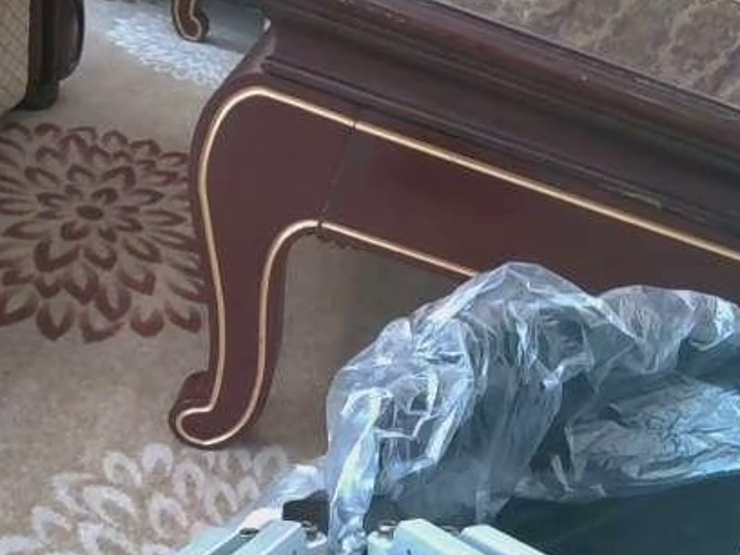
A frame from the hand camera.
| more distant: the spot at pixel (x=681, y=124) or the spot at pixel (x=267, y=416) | the spot at pixel (x=267, y=416) |
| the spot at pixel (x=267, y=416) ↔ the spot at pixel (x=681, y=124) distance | 53.0 cm |
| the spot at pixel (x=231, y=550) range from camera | 16.7 cm |
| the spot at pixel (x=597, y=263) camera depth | 60.2 cm |
